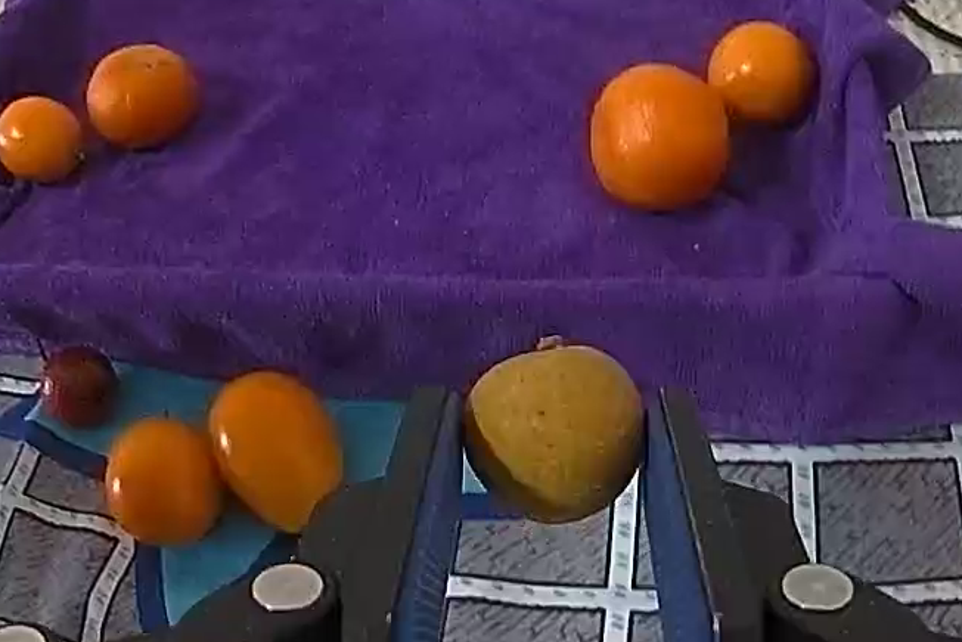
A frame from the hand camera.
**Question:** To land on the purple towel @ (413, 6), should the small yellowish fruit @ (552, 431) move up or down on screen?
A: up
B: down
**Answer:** A

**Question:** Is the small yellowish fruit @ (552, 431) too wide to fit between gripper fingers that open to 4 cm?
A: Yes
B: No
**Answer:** B

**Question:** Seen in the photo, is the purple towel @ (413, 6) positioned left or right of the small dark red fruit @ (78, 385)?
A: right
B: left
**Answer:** A

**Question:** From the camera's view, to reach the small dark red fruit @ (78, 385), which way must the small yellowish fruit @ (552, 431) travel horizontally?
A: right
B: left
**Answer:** B

